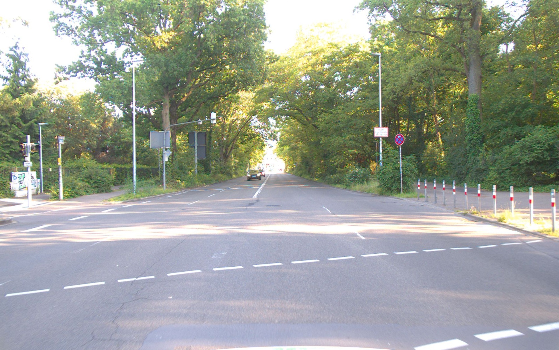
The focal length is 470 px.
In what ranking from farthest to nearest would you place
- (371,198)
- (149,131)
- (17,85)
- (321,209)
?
(149,131) → (17,85) → (371,198) → (321,209)

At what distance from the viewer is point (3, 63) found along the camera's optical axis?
137ft

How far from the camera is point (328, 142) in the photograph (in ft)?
143

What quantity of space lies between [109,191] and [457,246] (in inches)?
1150

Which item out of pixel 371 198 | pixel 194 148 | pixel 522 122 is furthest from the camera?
pixel 194 148

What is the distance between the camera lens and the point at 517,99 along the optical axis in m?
28.7

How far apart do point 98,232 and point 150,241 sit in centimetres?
276

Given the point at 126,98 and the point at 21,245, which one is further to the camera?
the point at 126,98

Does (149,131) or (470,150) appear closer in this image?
(470,150)

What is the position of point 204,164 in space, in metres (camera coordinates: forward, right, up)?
(59.71, -10.10, 0.90)

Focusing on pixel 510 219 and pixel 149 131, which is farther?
pixel 149 131

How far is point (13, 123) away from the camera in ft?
116

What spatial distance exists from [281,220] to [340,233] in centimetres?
319

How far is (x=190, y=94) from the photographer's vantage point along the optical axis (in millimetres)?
45017

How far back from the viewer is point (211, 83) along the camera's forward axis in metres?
52.3

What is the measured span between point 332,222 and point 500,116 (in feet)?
82.7

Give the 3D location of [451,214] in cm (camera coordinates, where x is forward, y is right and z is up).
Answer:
(1594, 568, -137)

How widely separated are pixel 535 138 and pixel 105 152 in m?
55.6

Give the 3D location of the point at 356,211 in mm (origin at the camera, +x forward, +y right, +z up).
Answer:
(17060, 2622, -1359)

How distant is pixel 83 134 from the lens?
204 ft

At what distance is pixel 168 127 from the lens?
3633cm

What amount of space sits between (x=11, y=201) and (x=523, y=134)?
1253 inches

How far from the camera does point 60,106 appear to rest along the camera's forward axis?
52.1 m
